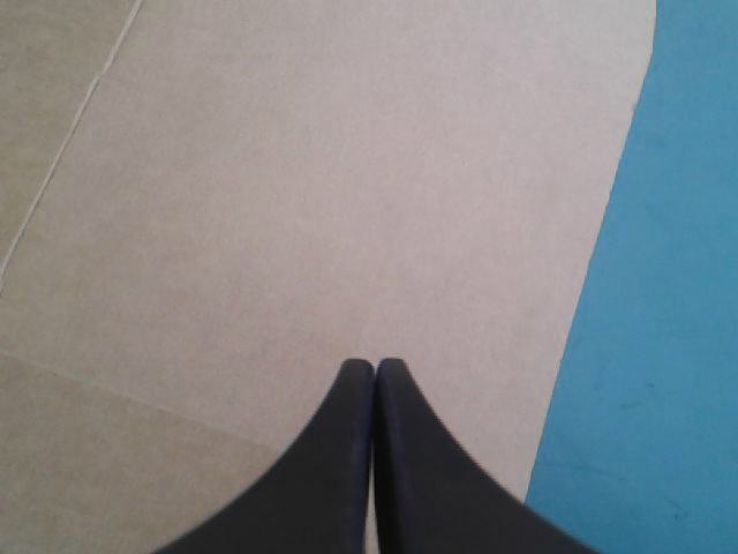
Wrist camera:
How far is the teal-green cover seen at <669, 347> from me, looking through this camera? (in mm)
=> It's 300 millimeters away.
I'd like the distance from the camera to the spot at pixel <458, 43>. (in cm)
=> I'd estimate 33 centimeters.
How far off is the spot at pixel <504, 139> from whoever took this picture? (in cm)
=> Roughly 32 centimeters from the viewpoint.
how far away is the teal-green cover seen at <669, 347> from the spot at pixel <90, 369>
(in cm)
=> Estimated: 30 centimeters.
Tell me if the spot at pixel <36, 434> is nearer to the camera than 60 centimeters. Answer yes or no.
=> Yes
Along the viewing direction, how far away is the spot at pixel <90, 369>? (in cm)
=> It's 29 centimeters away.
